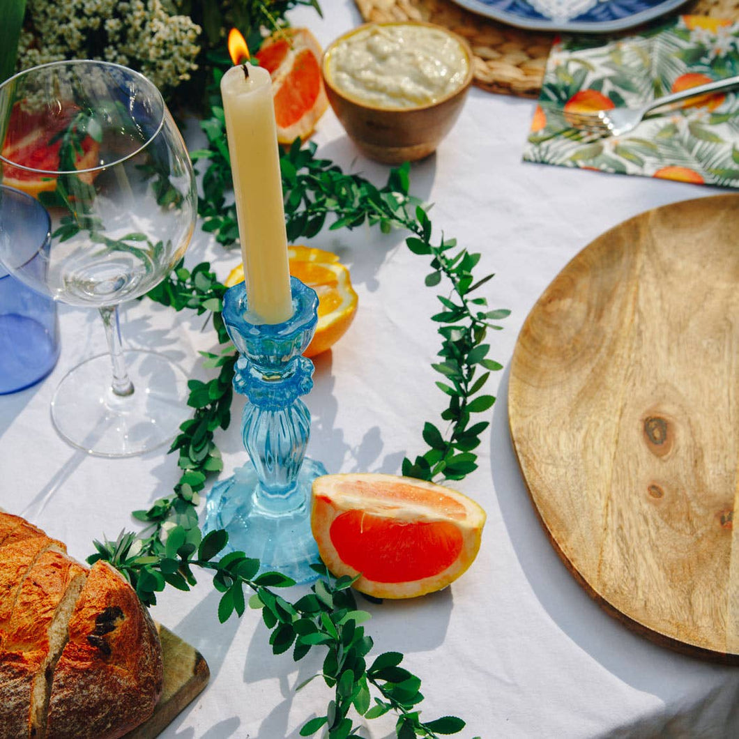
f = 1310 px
Q: How much is the width of the wine glass stem at x=116, y=351?
A: About 7 millimeters.
Q: In the real world, how wide is the wine glass base at x=120, y=413?
A: About 81 millimeters.
Q: Quick one: is the dip in bowl at x=397, y=87 under 80 millimeters wide?
A: No.
Q: Would you mind estimating how wide the wooden bowl at x=396, y=122 is?
A: About 95 millimeters.
